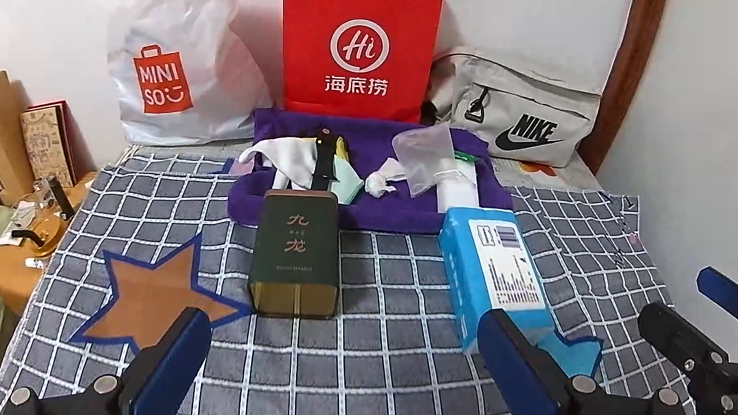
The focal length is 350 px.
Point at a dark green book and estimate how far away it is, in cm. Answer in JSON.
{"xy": [295, 268], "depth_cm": 29.4}
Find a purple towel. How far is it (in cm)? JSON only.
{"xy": [395, 212], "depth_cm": 39.5}
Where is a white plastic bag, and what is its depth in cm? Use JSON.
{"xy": [188, 83], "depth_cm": 40.2}
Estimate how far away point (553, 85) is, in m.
0.497
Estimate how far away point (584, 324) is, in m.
0.321
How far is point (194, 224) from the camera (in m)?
0.397
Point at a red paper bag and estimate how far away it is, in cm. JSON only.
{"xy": [360, 30], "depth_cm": 44.0}
